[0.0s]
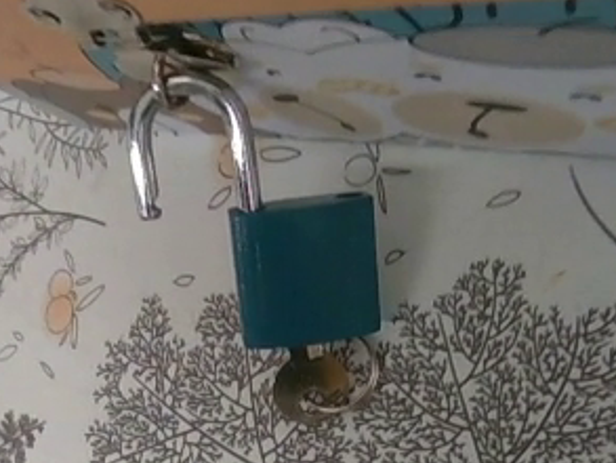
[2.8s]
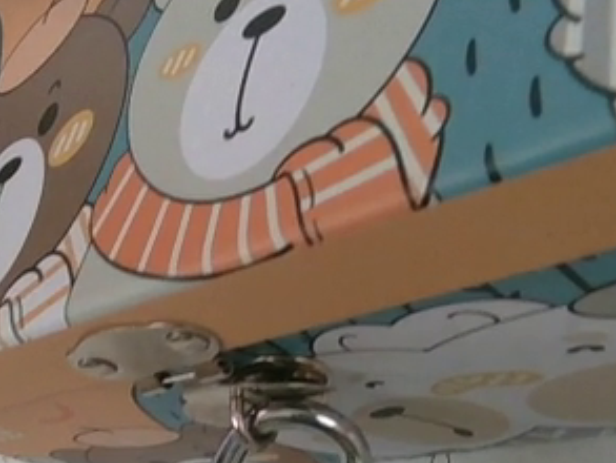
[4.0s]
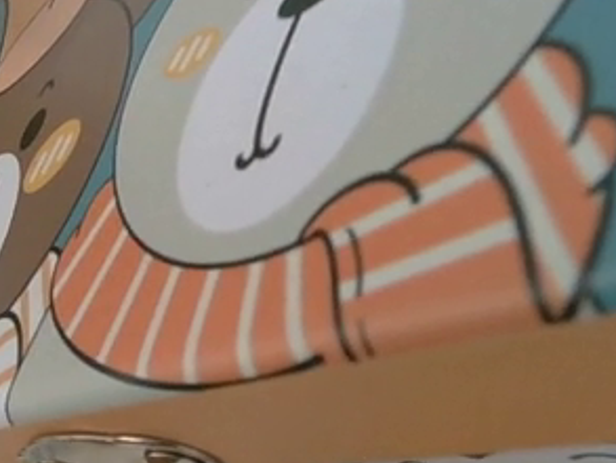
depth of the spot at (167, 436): 0.060 meters
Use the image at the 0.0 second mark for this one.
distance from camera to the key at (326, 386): 0.151 meters
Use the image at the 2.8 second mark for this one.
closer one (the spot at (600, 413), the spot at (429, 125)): The spot at (429, 125)
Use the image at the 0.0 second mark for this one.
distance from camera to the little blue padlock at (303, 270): 0.143 meters
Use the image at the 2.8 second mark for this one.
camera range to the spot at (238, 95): 0.087 meters
